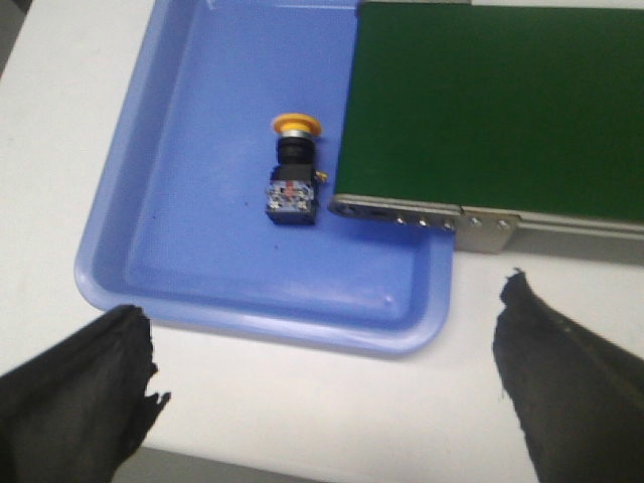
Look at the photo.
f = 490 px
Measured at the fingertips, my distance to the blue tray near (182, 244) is 285 millimetres.
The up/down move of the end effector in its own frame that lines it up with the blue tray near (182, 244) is 78 millimetres down.
